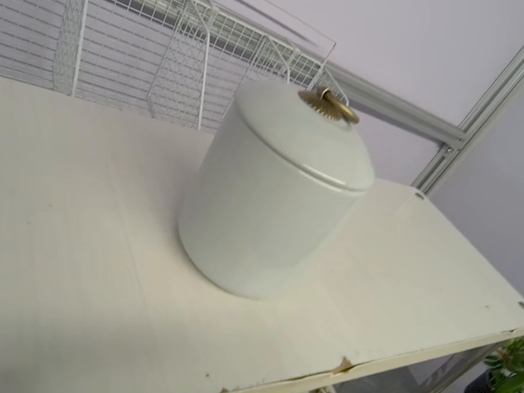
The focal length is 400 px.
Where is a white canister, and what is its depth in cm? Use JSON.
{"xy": [286, 174], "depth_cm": 15.6}
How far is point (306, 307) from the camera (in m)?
0.218
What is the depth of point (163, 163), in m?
0.249
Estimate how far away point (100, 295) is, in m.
0.157
